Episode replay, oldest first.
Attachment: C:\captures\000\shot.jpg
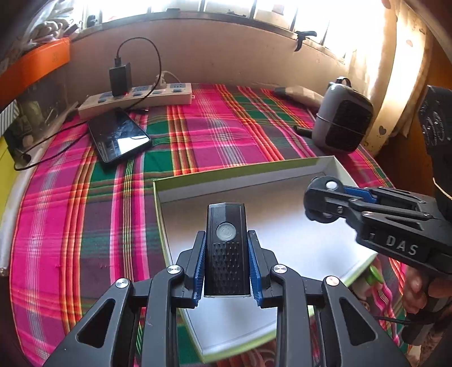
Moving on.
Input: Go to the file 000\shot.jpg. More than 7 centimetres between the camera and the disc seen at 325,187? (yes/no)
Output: yes
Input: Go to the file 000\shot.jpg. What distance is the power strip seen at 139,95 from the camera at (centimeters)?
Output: roughly 28 centimetres
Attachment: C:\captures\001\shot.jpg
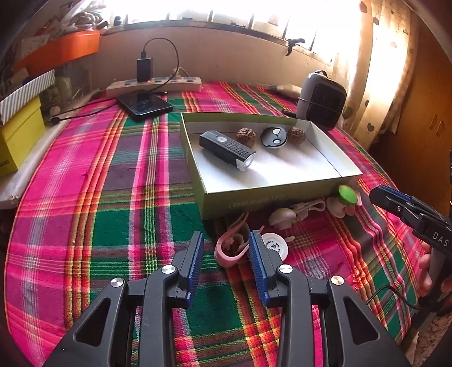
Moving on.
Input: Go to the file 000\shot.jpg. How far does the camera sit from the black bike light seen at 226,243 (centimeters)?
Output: roughly 11 centimetres
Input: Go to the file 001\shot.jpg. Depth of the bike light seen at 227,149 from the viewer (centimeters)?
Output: roughly 19 centimetres
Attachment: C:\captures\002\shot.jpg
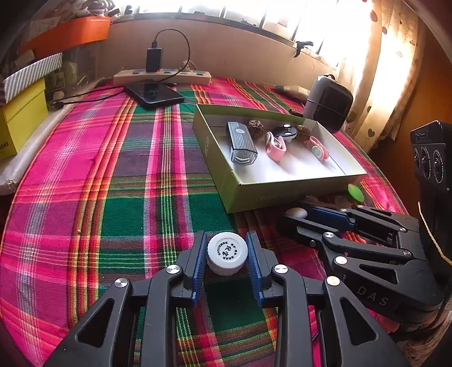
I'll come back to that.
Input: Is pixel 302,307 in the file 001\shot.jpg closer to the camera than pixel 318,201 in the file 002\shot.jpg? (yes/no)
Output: yes
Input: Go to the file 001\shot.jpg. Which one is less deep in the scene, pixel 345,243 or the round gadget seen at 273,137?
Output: pixel 345,243
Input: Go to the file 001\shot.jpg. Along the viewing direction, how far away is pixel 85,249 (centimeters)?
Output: roughly 11 centimetres
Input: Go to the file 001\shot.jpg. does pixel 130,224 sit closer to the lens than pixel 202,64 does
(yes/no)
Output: yes
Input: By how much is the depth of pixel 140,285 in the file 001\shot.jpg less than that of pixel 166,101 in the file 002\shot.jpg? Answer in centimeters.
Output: 19 centimetres
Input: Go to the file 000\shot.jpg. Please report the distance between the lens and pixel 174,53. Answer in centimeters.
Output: roughly 34 centimetres
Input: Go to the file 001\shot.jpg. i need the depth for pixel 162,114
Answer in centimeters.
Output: roughly 27 centimetres
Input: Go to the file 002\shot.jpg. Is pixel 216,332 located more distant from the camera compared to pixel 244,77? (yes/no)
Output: no
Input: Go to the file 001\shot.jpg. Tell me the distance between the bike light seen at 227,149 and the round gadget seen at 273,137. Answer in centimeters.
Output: roughly 10 centimetres
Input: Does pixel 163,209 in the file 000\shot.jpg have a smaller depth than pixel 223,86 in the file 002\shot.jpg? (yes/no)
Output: yes
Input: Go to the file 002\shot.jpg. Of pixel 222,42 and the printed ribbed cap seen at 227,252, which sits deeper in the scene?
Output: pixel 222,42
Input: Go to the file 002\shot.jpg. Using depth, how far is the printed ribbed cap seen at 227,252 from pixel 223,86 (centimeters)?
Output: roughly 45 centimetres
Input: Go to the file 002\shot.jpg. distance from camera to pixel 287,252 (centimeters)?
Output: roughly 14 centimetres
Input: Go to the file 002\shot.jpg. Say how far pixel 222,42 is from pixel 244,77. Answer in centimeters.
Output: roughly 16 centimetres
